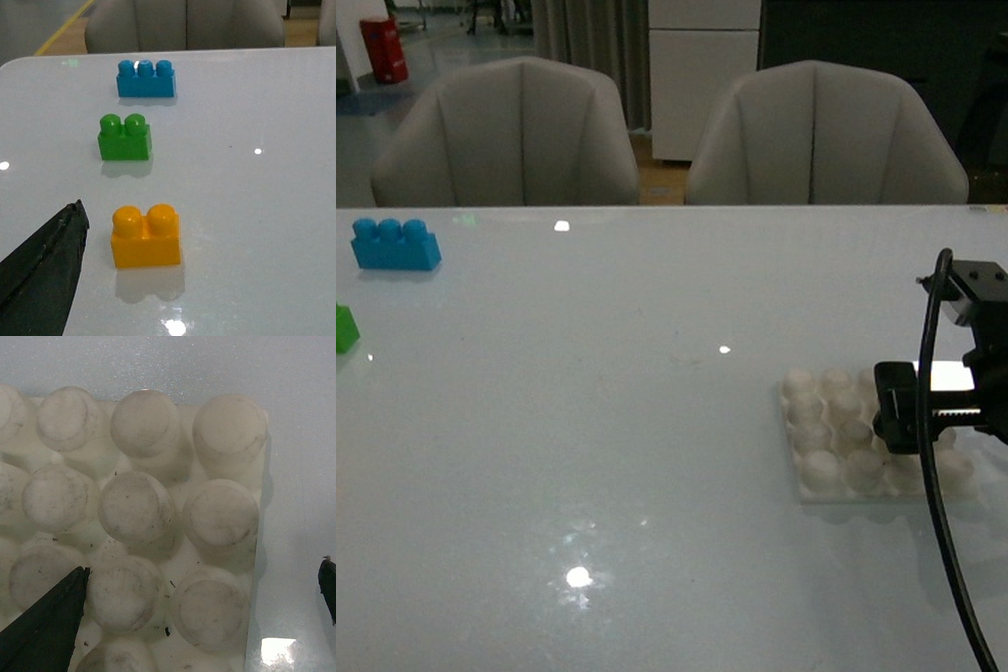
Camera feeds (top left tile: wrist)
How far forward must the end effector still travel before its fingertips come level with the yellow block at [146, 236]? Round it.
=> 19 centimeters in the pointing direction.
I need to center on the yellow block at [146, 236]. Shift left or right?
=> I'm going with left.
